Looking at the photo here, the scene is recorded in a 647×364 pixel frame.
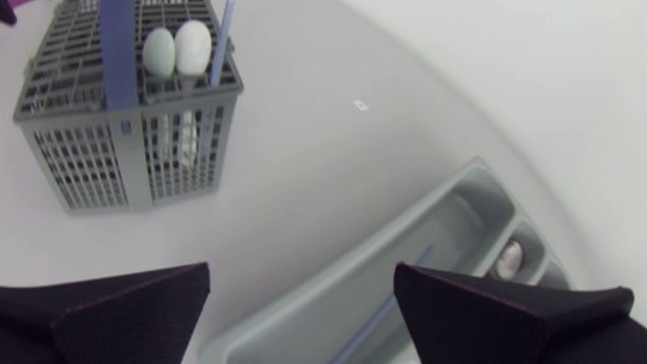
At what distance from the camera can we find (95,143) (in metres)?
0.155

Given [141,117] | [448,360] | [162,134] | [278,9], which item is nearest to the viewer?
[448,360]

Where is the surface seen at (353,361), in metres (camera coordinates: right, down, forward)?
(0.025, 0.139, 0.221)

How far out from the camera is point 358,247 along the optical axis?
0.771 ft

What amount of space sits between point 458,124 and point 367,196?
274mm

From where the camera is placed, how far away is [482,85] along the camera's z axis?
21.57 inches

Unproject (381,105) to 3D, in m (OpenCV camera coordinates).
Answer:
(0.084, -0.110, 0.448)

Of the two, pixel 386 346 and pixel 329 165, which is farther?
pixel 329 165

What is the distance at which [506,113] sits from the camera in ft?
1.757

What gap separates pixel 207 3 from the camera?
0.795 feet

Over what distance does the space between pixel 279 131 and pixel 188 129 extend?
0.166 m

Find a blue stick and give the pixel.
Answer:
[220,57]

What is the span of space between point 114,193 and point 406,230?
0.887 ft

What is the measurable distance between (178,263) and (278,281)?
0.266 feet

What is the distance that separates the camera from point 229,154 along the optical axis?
30.4cm

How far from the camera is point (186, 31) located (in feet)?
0.519

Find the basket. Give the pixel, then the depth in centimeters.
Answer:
[128,106], 14.3 centimeters

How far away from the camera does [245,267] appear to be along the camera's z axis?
0.244 metres

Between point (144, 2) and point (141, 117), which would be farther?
point (144, 2)
